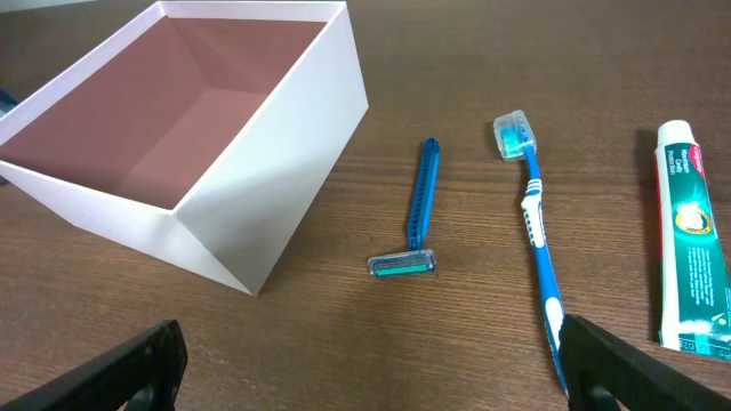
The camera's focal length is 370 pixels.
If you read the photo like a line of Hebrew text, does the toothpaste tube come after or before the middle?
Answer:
before
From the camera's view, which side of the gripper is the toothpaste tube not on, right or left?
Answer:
left
